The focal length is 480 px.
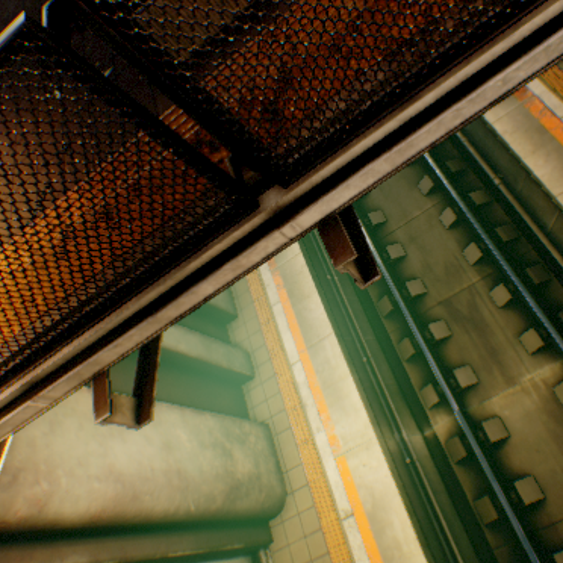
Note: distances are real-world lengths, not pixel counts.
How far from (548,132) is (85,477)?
8631mm

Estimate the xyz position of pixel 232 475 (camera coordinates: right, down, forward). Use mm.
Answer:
(-702, 2894, 7589)

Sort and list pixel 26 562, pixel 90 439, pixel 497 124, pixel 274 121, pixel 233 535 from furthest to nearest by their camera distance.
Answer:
pixel 497 124 > pixel 233 535 > pixel 90 439 > pixel 26 562 > pixel 274 121

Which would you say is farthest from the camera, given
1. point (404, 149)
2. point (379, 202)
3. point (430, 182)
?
point (379, 202)

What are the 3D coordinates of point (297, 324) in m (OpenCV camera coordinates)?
(0.35, 0.82, 9.65)

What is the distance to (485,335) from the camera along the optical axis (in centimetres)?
871

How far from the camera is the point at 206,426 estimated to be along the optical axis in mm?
7721

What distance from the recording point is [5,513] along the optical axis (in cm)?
491

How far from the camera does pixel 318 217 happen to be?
2389 mm

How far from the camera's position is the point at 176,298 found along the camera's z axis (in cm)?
262

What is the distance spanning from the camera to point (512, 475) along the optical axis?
25.5 ft

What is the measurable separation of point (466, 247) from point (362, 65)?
25.8ft

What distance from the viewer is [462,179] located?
32.9 ft

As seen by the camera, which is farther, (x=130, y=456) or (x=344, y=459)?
(x=344, y=459)

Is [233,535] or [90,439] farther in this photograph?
[233,535]

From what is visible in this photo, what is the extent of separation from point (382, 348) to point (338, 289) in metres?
1.55

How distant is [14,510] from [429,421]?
21.7ft

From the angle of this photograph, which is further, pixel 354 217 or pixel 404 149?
pixel 354 217

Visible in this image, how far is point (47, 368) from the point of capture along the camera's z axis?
295cm

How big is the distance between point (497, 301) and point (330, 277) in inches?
133

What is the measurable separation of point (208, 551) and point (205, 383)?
8.62 feet

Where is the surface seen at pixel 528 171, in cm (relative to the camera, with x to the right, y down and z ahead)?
(441, -196, 816)

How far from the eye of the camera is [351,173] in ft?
7.78
